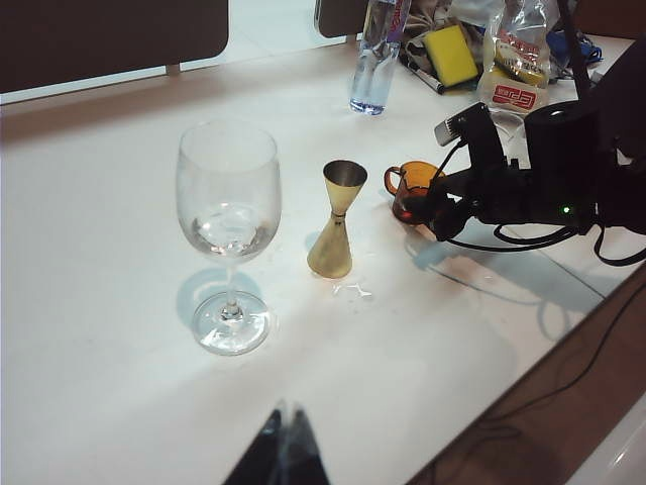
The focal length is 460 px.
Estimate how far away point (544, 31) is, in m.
0.832
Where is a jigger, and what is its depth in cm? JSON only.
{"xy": [328, 258], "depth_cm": 49.3}
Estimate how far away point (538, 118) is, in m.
0.411
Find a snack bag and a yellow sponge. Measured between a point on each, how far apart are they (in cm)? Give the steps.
Snack bag: at (515, 80), depth ≈ 78.9 cm
Yellow sponge: at (445, 44), depth ≈ 86.5 cm
Gap in the image plane ≈ 13.7 cm
Depth gap = 86.5 − 78.9 = 7.6 cm
Distance = √(gap in the image plane² + depth gap²) = √(13.7² + 7.6²) = 15.7 cm
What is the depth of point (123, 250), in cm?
49.0
